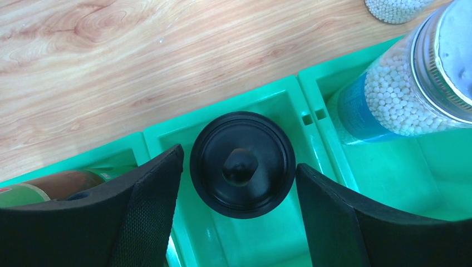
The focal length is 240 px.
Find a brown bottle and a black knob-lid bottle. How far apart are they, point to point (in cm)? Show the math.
Brown bottle: pixel (55, 186), depth ~ 13.4 cm
Black knob-lid bottle: pixel (242, 164), depth ~ 11.5 cm
Difference across the image ~ 10.6 cm
Depth difference = 13.4 - 11.5 = 1.9 cm
Distance = sqrt(difference across the image**2 + depth difference**2) = sqrt(10.6**2 + 1.9**2) = 10.8 cm
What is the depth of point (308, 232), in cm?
12.7
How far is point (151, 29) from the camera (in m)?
0.27
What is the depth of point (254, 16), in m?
0.26
